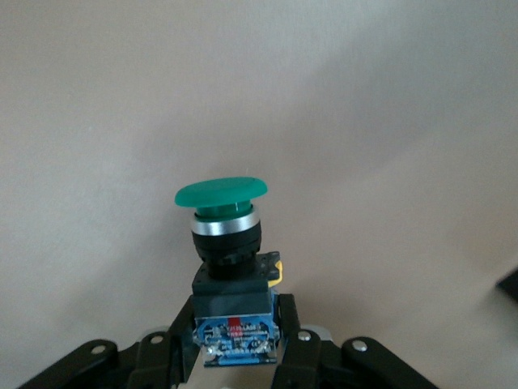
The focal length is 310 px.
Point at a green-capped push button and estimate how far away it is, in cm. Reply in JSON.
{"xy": [222, 198], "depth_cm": 12.0}
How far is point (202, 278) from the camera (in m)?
0.132
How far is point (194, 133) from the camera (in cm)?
24.6
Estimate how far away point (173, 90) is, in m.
0.236
